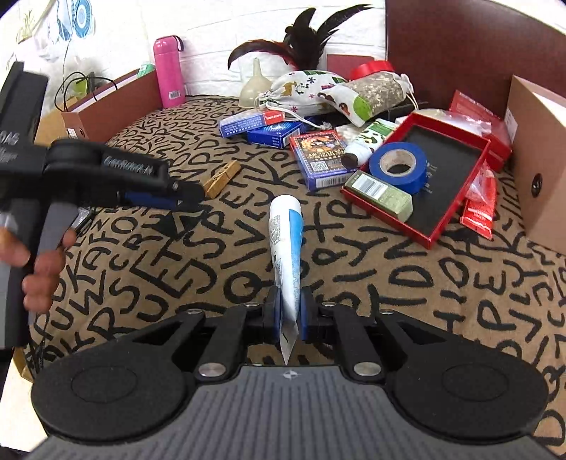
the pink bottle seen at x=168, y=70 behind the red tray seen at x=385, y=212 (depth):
31 centimeters
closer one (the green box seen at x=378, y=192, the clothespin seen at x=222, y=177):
the green box
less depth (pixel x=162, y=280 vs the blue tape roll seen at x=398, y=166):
pixel x=162, y=280
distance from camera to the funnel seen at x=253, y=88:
47 centimeters
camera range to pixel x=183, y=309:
18 centimeters
